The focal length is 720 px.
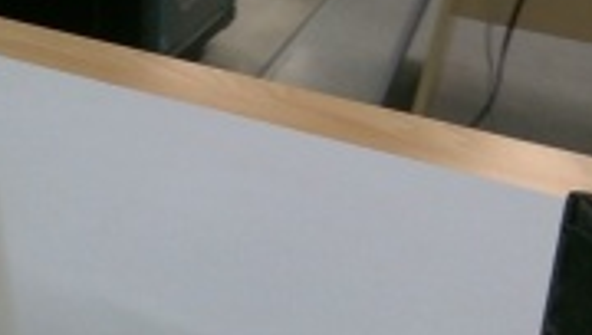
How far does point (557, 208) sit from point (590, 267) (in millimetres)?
328

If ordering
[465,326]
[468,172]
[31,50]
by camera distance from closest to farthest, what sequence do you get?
[465,326] < [468,172] < [31,50]

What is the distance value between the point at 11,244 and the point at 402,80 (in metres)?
1.79

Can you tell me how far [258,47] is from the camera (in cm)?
223.2

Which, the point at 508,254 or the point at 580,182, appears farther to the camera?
the point at 580,182

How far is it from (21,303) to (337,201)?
6.62 inches

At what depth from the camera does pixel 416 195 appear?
0.39 meters

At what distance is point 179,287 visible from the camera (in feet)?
1.01

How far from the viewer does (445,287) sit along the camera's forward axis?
334 mm

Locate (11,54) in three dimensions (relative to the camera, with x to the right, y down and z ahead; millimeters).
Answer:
(-216, -87, 520)

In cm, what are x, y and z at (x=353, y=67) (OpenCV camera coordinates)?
(16.0, -29.6, 218.1)

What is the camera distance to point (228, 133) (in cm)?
42.3

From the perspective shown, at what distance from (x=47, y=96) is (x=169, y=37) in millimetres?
1368

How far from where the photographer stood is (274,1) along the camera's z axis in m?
2.57

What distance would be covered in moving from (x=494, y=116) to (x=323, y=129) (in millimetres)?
1641

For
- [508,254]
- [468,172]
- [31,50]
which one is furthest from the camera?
[31,50]

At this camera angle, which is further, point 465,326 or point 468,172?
point 468,172

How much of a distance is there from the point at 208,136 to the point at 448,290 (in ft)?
0.53

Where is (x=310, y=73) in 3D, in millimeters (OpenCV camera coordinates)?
(35, -270, 2108)

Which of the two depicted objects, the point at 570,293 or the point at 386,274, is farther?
the point at 386,274

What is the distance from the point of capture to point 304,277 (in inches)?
12.83

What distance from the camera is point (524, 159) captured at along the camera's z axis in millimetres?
472

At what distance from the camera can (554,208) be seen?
15.72 inches
